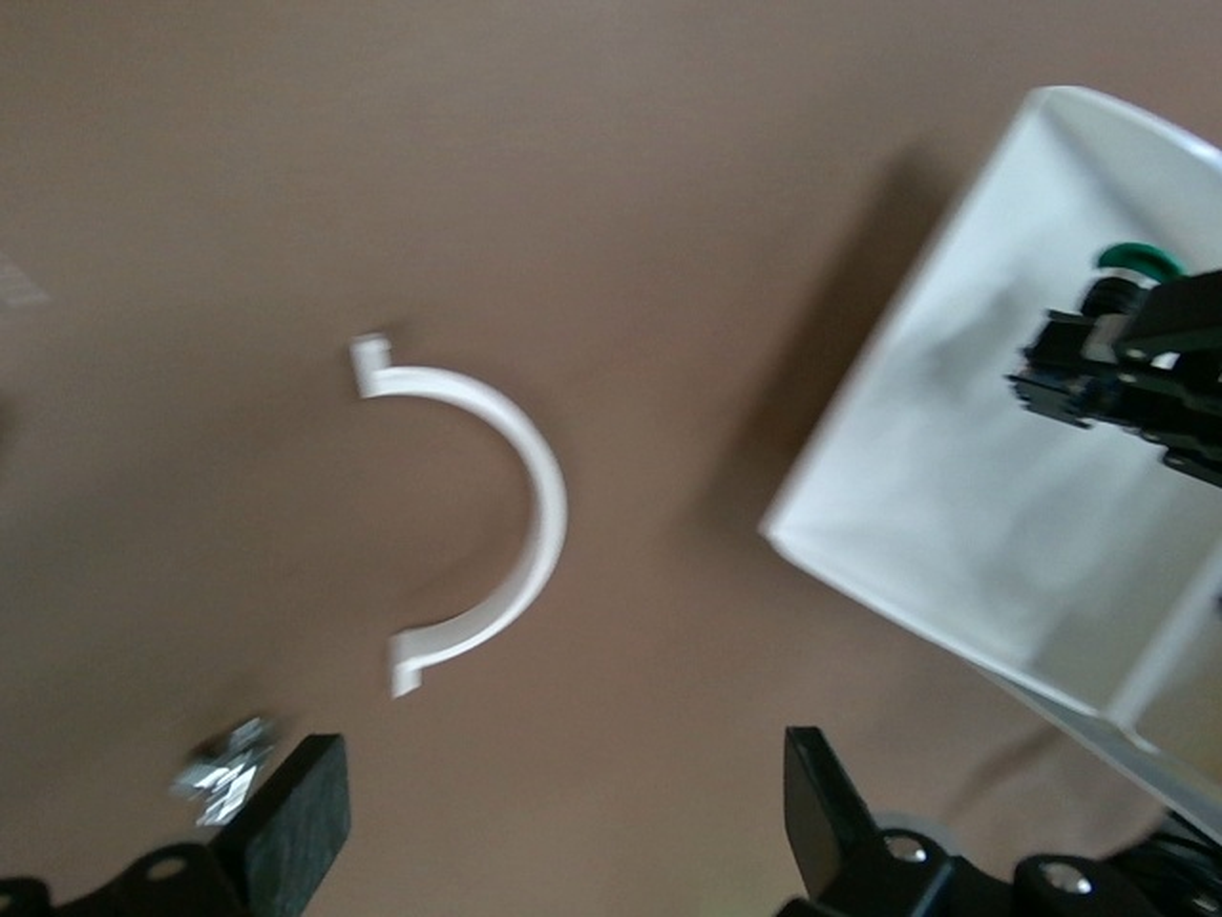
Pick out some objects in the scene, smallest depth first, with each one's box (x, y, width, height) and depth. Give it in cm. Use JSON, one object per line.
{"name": "white curved plastic part", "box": [351, 334, 216, 363], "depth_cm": 41.2}
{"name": "white plastic bin", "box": [764, 88, 458, 697], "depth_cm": 46.3}

